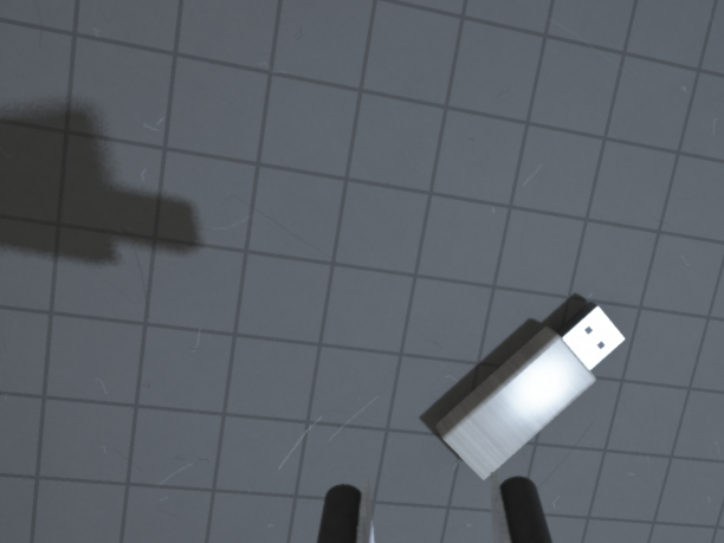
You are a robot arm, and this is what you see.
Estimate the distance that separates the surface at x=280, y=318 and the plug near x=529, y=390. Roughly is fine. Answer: 6 centimeters
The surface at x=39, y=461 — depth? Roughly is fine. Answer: 16 centimeters
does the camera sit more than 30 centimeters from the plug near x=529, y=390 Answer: No
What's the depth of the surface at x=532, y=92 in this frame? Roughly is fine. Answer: 15 centimeters
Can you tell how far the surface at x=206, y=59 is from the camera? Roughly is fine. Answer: 14 centimeters
